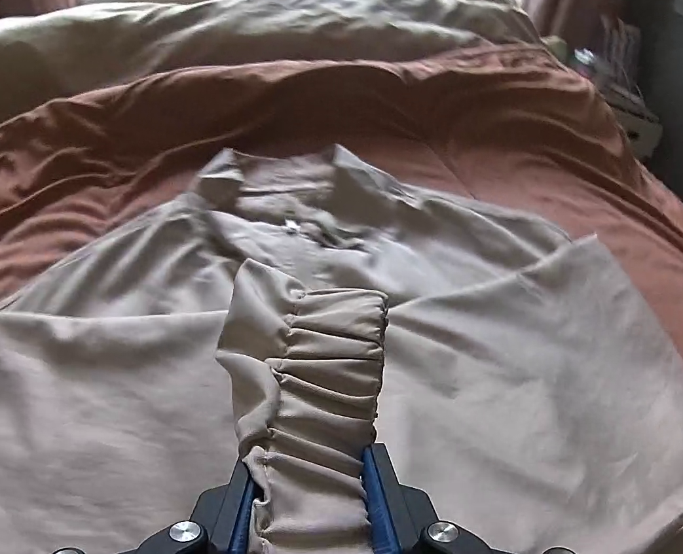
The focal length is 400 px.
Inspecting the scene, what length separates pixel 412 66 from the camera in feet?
1.679

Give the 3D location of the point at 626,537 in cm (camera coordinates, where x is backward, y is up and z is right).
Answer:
(-16.2, -14.7, 18.3)

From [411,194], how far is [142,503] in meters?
0.340

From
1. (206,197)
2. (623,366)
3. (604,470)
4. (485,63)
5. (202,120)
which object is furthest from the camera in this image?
(485,63)

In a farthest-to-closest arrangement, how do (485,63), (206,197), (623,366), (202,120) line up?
1. (485,63)
2. (202,120)
3. (206,197)
4. (623,366)

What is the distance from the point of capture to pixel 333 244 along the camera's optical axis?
0.333 meters

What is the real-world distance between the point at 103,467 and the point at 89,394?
57 millimetres

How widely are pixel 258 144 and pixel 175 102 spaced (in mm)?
125

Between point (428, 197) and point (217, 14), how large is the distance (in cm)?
58.6

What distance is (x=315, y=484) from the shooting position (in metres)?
0.093

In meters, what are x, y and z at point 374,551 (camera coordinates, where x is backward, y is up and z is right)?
(-0.079, -0.064, 0.009)

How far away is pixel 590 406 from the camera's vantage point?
23.5 cm

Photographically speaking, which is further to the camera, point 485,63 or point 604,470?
point 485,63

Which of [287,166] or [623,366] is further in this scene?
[287,166]

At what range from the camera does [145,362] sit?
0.790 feet

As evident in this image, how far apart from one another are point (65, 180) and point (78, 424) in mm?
325

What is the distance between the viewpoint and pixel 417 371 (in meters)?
0.247

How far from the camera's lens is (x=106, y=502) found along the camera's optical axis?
0.175m

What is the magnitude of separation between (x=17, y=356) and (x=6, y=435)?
0.067 metres

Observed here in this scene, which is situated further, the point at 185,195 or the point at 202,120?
the point at 202,120

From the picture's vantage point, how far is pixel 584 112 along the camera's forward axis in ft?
1.699

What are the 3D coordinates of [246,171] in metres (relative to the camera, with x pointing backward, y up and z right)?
(-0.397, 0.111, -0.095)

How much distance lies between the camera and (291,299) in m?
0.129
